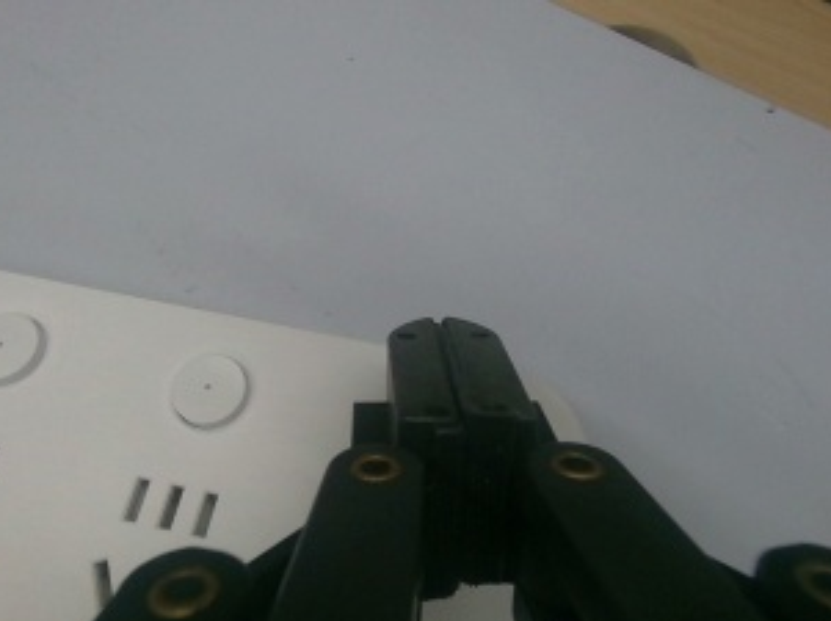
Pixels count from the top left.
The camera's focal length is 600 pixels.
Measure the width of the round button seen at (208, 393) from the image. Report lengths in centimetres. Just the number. 1.4
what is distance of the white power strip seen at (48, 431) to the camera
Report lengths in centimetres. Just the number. 10.9
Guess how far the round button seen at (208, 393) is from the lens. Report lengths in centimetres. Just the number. 11.2
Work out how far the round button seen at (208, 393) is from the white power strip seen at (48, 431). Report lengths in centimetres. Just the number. 2.9
